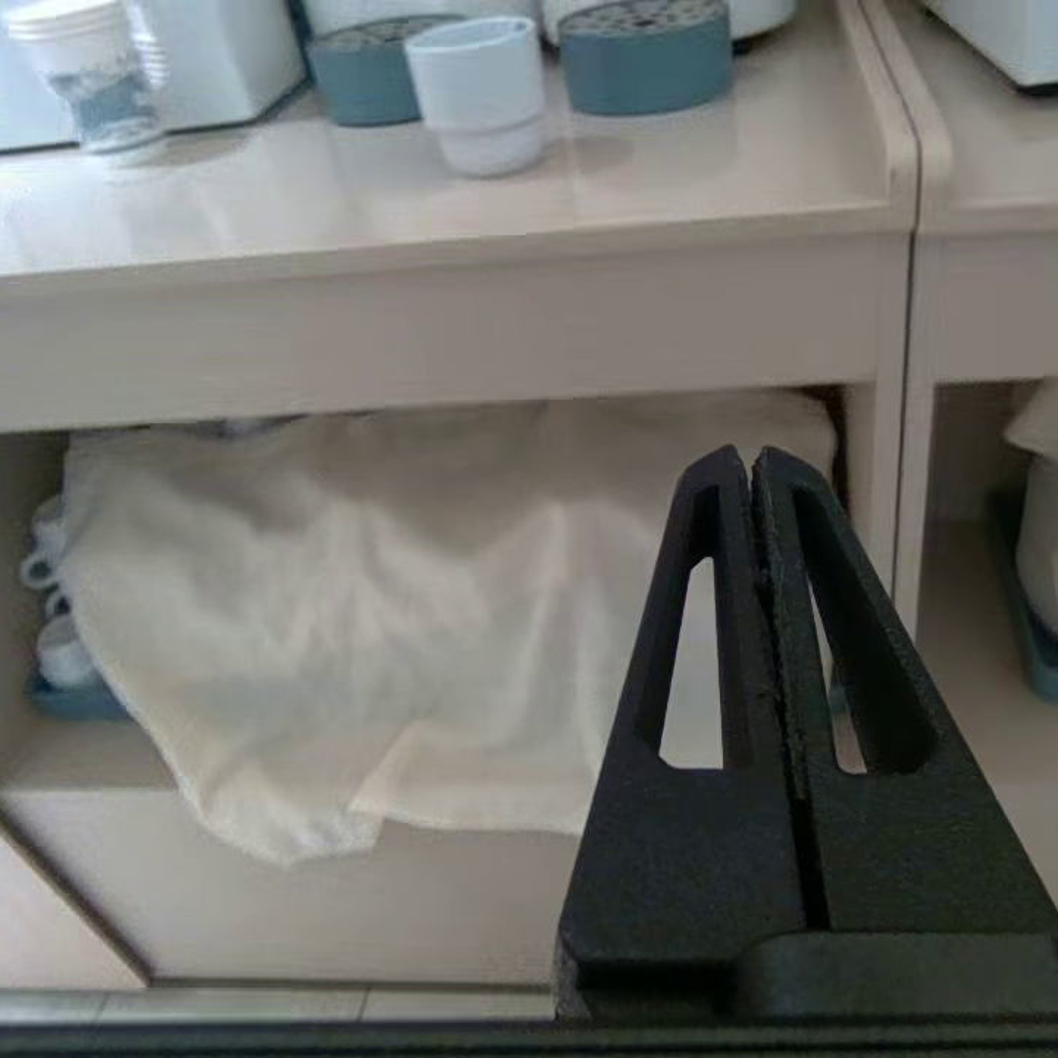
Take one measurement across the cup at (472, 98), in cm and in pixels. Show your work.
Real span ≈ 7.1 cm
Opposite edges: (419, 107), (542, 88)
Span in the image = √((542 - 419)² + (107 - 88)²) = 124 px
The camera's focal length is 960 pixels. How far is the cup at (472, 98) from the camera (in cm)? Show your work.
Depth = focal length · real span / span in the image = 960 · 7.1 / 124 = 55.0 cm
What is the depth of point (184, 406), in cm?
58.3
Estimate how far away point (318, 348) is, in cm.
55.0
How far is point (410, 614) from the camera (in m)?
0.809
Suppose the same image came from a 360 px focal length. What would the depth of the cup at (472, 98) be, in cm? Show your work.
Depth = focal length · real span / span in the image = 360 · 7.1 / 124 = 20.6 cm
